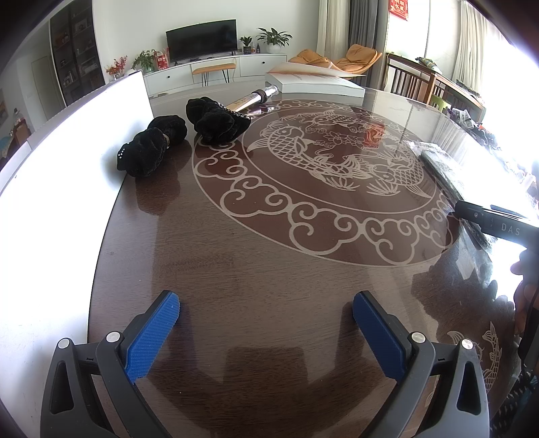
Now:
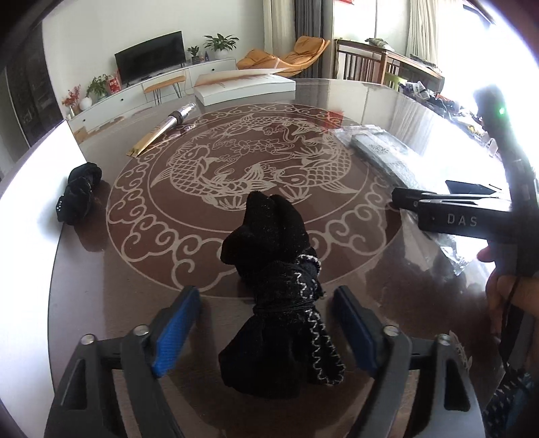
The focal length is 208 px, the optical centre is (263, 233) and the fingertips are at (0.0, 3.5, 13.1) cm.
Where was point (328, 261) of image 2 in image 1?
[418, 247]
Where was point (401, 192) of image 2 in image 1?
[464, 204]
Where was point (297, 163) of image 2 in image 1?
[384, 163]
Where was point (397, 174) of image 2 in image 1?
[458, 190]
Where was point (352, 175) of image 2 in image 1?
[426, 184]
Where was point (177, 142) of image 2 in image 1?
[265, 118]
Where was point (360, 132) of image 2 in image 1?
[428, 149]
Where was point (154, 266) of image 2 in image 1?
[267, 225]
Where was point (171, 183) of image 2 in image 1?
[272, 153]
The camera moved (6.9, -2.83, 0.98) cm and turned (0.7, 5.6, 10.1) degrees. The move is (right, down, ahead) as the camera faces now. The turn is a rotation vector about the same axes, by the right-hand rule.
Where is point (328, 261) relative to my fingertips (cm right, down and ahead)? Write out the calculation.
Match in image 1: (418, 247)
Lens distortion: too large to triangulate
Depth ≈ 13.7 cm
Right of the camera = (x − centre x) × depth ÷ focal length = (328 − 263) × 13.7 ÷ 208 = 4.3 cm
Down from the camera = (y − centre y) × depth ÷ focal length = (261 − 233) × 13.7 ÷ 208 = 1.8 cm
Offset = (right, down, depth) − fingertips = (4.3, 1.8, 13.7) − (0.0, 3.5, 13.1) = (4.3, -1.7, 0.6) cm
Is that point where the fingertips would close? maybe
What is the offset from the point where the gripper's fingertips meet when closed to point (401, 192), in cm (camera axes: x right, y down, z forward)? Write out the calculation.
Match in image 1: (464, 204)
Lens distortion: too large to triangulate
Depth ≈ 15.0 cm
Right of the camera ≈ 12.0 cm
Down from the camera ≈ -3.6 cm
Offset = (right, down, depth) − fingertips = (12.0, -3.6, 15.0) − (0.0, 3.5, 13.1) = (12.0, -7.1, 1.9) cm
Is that point where the fingertips would close? no
